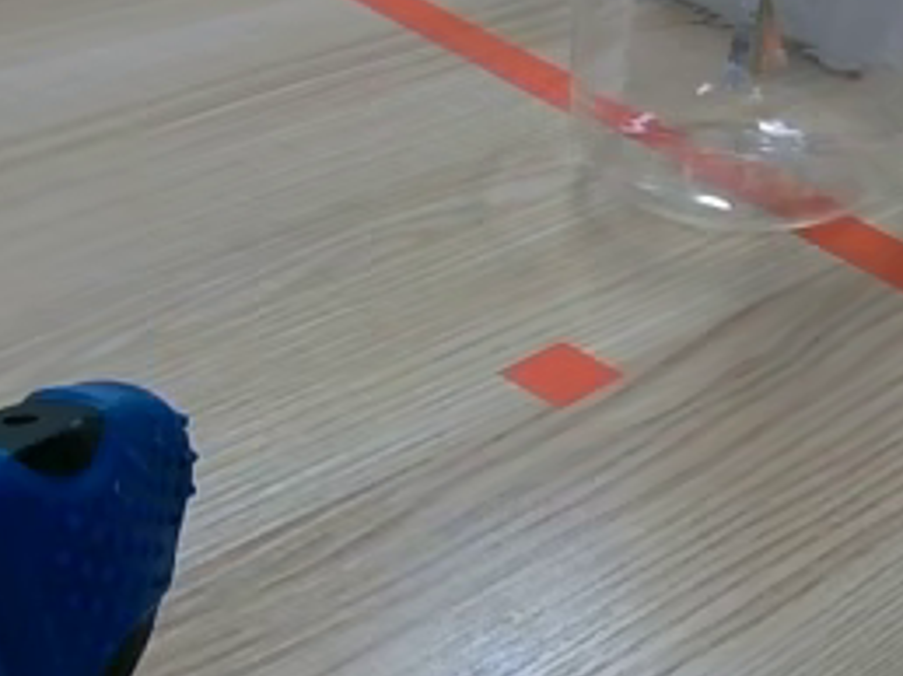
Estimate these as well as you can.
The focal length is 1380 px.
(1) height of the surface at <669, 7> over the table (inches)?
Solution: 2.3 inches
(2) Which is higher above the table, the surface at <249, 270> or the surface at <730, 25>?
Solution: the surface at <730, 25>
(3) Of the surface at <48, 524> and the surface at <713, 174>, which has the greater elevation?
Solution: the surface at <48, 524>
